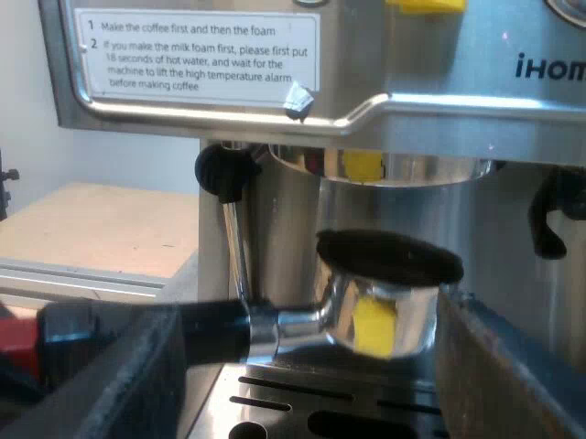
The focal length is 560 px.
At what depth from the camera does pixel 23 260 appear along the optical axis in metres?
0.550

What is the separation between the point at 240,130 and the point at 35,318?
4.03 inches

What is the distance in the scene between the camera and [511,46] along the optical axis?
146 millimetres

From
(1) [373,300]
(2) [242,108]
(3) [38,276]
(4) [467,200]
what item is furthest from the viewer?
(3) [38,276]

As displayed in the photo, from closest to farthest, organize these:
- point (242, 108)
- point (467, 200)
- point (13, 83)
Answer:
point (242, 108), point (467, 200), point (13, 83)

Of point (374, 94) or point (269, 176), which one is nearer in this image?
point (374, 94)

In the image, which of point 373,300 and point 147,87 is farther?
point 373,300

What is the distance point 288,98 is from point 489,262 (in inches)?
6.67

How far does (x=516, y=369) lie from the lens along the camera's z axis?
85 millimetres

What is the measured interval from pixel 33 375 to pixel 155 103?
0.320 feet

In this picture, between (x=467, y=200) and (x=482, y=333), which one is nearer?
(x=482, y=333)

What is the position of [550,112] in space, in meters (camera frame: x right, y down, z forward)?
(0.067, -0.032, 0.151)

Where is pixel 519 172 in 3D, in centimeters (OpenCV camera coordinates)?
(10.3, -2.7, 26.5)

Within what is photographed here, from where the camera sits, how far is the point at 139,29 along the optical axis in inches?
6.27

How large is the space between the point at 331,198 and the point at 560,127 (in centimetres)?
14.5

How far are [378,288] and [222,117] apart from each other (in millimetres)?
86

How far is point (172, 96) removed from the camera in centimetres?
16.6

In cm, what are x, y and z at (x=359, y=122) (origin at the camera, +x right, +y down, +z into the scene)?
(1.7, -3.1, 16.1)

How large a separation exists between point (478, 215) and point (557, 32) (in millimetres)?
143

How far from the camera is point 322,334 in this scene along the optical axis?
0.225 metres

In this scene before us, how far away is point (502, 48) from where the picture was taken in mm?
147

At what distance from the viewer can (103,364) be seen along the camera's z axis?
0.090 meters

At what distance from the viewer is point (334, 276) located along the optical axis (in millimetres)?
218
